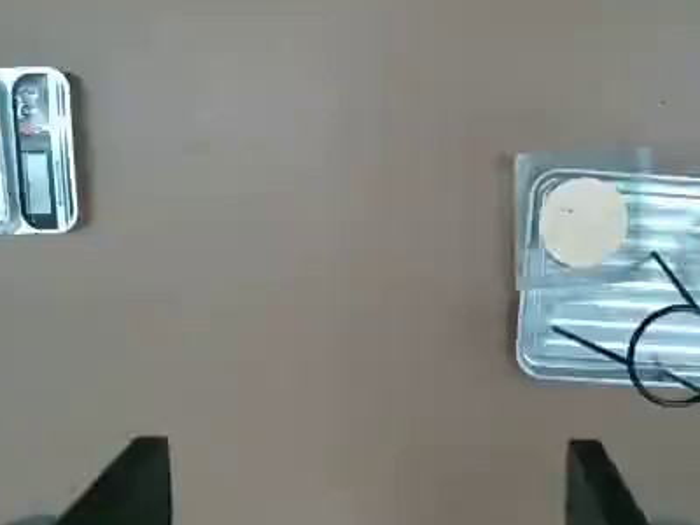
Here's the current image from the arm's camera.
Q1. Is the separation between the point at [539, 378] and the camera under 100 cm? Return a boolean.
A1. true

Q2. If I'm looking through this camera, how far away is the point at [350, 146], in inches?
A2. Depth: 24.6 in.

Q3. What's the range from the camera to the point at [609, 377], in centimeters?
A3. Around 63.7 cm.

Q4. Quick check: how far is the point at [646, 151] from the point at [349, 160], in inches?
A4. approx 10.9 in

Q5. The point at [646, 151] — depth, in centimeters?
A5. 60.6 cm or so.

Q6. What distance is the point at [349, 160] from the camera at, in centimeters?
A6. About 62.8 cm from the camera.

